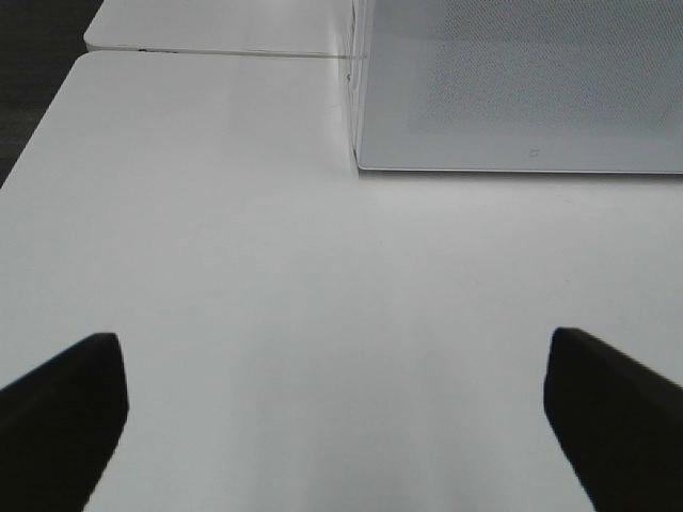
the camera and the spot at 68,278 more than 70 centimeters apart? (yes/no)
No.
